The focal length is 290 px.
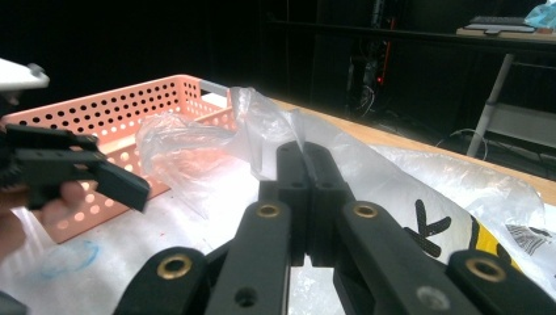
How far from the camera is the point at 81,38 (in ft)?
3.31

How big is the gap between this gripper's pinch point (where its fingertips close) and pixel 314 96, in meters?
1.53

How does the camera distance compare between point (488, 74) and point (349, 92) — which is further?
point (349, 92)

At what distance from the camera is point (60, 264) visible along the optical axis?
26.9cm

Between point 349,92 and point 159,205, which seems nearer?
point 159,205

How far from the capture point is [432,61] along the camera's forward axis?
1596 mm

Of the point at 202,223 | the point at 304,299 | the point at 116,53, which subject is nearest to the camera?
the point at 304,299

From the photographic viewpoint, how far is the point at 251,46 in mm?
1470

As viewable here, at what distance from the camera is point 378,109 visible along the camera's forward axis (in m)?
1.99

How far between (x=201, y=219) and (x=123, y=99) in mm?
286

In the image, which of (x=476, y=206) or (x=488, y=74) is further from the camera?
(x=488, y=74)

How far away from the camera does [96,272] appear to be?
0.26 meters

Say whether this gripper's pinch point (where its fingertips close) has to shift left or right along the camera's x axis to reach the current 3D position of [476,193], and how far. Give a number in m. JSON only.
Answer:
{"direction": "right", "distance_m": 0.221}

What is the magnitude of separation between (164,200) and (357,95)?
179.3 cm

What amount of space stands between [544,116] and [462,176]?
1.31m

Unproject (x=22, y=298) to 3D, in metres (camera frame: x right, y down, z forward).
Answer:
(-0.216, 0.120, 0.241)

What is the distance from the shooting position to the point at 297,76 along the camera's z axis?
1.54m

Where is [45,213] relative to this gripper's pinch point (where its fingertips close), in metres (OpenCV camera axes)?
(-0.165, 0.031, 0.078)

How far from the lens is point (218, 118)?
0.38m

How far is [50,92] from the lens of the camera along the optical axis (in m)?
0.99

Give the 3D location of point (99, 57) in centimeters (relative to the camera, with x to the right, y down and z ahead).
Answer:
(-67.5, -37.9, 107.0)

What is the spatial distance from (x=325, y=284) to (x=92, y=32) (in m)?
1.20

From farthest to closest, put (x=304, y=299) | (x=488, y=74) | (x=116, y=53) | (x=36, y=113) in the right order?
(x=488, y=74) → (x=116, y=53) → (x=36, y=113) → (x=304, y=299)

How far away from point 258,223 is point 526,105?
1709 mm

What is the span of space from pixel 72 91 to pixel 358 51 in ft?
5.31

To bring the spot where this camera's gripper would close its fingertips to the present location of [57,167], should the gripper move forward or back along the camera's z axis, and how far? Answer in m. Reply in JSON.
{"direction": "forward", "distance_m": 0.067}

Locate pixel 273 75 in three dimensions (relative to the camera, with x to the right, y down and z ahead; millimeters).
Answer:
(-22, -442, 1543)
